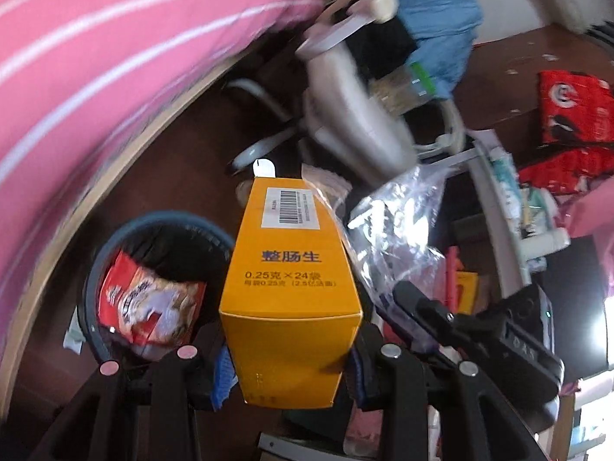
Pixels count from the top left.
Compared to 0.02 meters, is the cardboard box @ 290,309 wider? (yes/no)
Yes.

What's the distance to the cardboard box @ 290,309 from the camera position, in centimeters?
About 7.6 centimeters.

